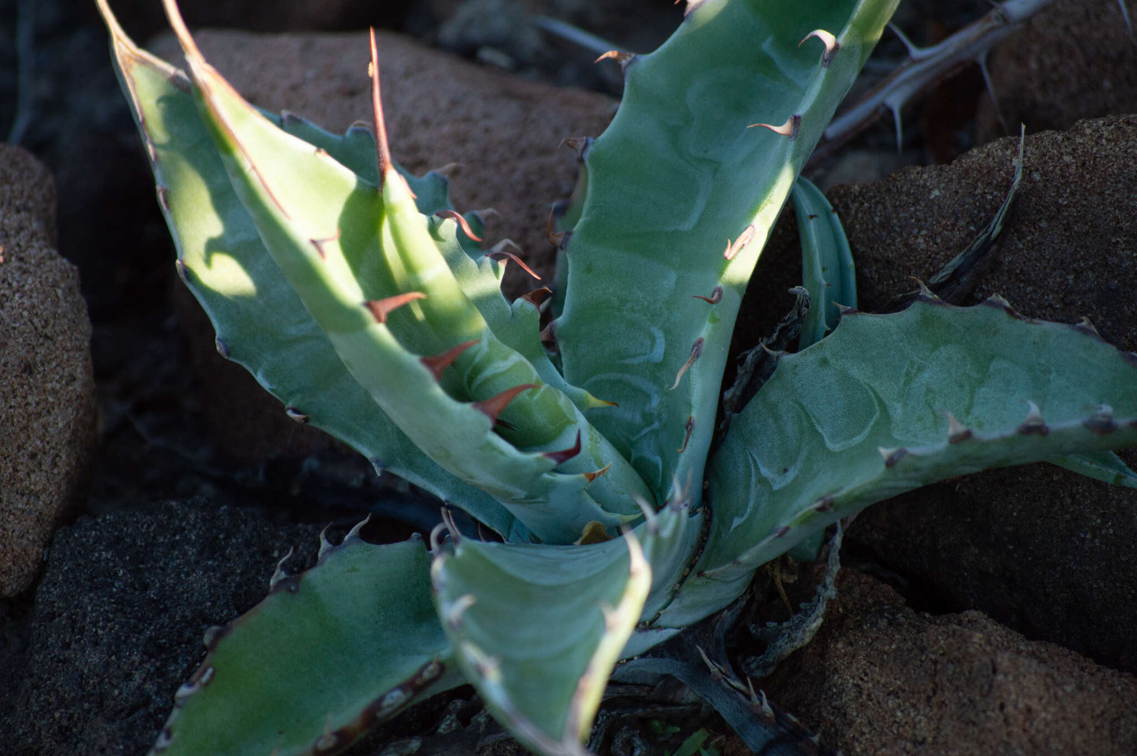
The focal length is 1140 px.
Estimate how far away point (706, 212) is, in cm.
55.0
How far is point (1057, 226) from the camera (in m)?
0.591
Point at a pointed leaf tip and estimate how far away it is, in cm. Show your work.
Position in the image: (379, 114)
Endpoints: (371, 28), (382, 183)
Span in the image = sqrt((382 - 371)^2 + (183 - 28)^2) = 155 px
Physical span ≈ 6.1 cm
Depth = focal length * physical span / span in the image = 1140 * 6.1 / 155 = 44.9 cm
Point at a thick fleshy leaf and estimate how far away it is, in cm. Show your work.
Position in the image: (556, 620)
Endpoints: (469, 679), (699, 520)
Span in the image = sqrt((699 - 469)^2 + (679 - 520)^2) = 280 px
Physical span ≈ 10.4 cm
Depth = focal length * physical span / span in the image = 1140 * 10.4 / 280 = 42.3 cm
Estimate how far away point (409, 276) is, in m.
0.476
